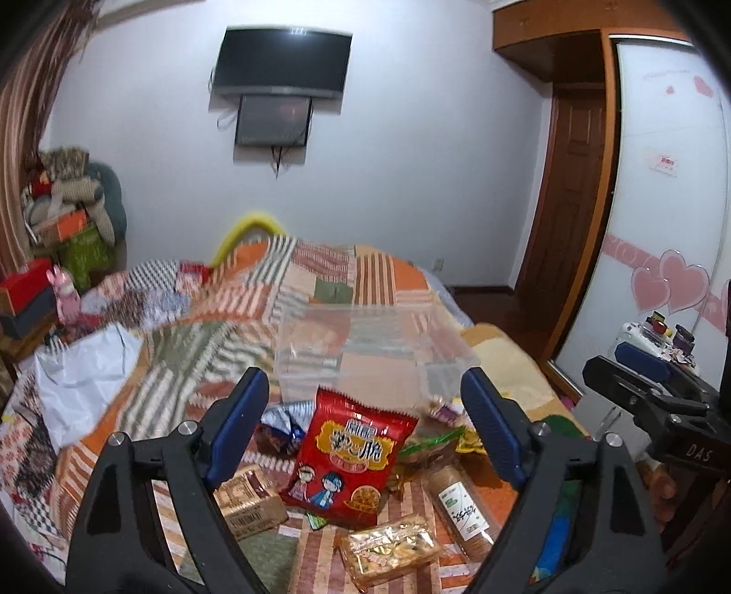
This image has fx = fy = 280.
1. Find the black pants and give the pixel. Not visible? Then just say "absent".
absent
2. How much distance separates the camera from the spot at (214,92) (mm)? Answer in a sentence.
The range from the camera to the spot at (214,92) is 1021 mm.
3. What distance is the bed at (319,283) from the camera at (mm)? Answer in a sentence. Not visible? Then just say "absent".
Along the camera's viewing axis, the bed at (319,283) is 731 mm out.
4. What's the spatial distance between the spot at (326,276) and the spot at (360,214) (mm)? Answer in a sentence.
distance from the spot at (326,276) to the spot at (360,214) is roughly 1004 mm
